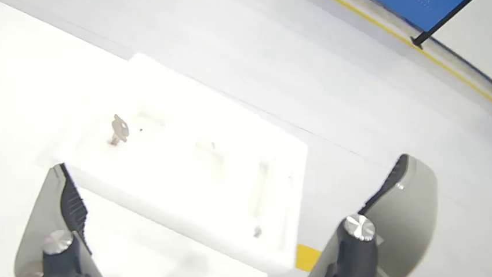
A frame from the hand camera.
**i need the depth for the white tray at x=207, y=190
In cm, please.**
34.3

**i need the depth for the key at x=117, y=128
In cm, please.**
31.6

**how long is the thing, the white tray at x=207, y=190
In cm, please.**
30.1

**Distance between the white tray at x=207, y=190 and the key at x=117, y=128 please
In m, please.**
0.127

